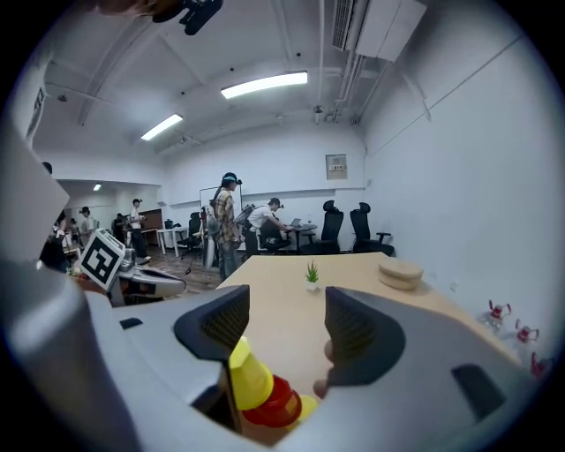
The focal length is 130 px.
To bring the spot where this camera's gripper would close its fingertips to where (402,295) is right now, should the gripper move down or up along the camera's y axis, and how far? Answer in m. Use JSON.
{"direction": "down", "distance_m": 0.238}

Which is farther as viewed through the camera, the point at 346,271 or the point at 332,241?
the point at 332,241

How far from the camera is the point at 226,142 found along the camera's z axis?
2906 millimetres

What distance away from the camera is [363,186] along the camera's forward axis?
2591mm

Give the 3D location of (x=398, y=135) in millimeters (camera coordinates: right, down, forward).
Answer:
(1576, -1244, 1348)

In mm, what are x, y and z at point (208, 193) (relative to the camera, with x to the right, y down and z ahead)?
(-1947, -727, 2977)

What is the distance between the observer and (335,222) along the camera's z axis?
1.96 meters

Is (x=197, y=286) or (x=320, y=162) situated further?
(x=320, y=162)

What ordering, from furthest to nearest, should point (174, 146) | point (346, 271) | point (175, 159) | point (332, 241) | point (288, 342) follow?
point (175, 159) → point (174, 146) → point (332, 241) → point (346, 271) → point (288, 342)

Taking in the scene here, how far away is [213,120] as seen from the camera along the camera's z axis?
234.9 centimetres

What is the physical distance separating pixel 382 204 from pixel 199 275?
355.2 centimetres

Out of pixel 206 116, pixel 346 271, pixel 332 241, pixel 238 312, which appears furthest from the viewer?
pixel 206 116

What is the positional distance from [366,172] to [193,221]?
13.667 ft

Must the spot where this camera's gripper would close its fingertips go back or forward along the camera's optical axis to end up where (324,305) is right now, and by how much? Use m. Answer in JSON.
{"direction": "forward", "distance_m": 0.326}

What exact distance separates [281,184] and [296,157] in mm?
690

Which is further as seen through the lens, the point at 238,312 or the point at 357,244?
the point at 357,244

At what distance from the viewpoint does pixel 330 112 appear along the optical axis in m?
2.27

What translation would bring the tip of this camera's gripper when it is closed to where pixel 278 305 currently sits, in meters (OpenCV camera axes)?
(-0.026, 0.257, 0.344)

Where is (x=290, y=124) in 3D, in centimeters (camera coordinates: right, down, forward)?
(5.8, -225.1, 264.4)

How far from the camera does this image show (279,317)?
39.2 centimetres

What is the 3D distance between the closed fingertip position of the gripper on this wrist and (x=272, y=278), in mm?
605

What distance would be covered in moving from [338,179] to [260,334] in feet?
9.53

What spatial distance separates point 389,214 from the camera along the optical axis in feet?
6.18

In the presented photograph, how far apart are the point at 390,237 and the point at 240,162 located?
344.4 cm

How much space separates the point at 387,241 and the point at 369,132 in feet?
7.04

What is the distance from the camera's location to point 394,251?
176.8 centimetres

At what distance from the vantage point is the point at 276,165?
2.82 meters
